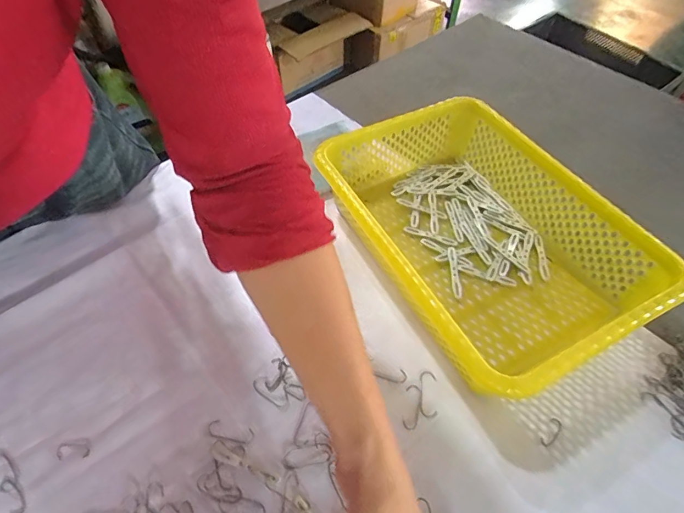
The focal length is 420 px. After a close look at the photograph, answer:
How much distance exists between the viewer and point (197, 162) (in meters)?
0.257

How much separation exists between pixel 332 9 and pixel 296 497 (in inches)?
80.30

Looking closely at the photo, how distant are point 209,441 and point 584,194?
475 millimetres

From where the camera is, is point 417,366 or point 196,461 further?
point 417,366

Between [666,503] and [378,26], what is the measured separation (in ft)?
6.165

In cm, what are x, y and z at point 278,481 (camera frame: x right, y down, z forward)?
(-5.7, 19.9, 36.6)

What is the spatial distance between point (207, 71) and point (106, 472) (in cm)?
35.8

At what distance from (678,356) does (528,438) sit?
19.8cm

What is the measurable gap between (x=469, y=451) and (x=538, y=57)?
719 mm

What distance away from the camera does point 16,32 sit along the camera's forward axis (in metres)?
0.183

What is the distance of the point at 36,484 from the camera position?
0.364 metres

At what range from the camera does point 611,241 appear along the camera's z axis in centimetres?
46.9

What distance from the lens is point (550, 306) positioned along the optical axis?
19.22 inches

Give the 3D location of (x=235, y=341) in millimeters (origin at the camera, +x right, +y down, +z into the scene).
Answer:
(-116, 92, 448)

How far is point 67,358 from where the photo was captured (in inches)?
17.24

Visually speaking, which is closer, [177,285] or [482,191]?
[177,285]

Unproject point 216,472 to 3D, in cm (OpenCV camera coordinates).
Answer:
(-11.3, 19.3, 37.0)

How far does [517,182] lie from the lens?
55.4 cm

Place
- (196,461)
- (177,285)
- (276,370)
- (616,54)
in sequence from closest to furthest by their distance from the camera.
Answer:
(196,461), (276,370), (177,285), (616,54)

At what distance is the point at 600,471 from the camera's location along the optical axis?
382mm

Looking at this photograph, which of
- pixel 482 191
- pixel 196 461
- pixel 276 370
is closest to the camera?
pixel 196 461

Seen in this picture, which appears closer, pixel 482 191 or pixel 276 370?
pixel 276 370

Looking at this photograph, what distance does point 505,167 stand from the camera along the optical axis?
1.845 feet
